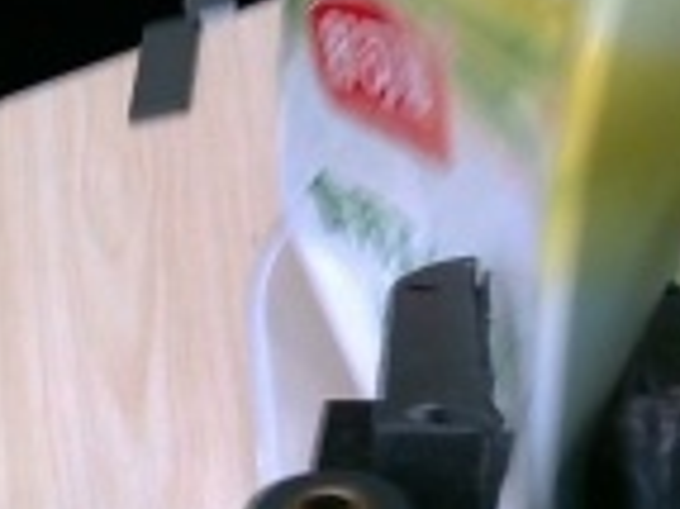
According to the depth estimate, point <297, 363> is 7.0 inches from the camera.
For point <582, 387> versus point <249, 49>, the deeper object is point <249, 49>.
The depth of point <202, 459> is 10.9 inches.
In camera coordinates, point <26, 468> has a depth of 11.6 inches.
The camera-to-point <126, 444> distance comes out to 11.4 inches.
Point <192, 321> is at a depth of 12.0 inches.
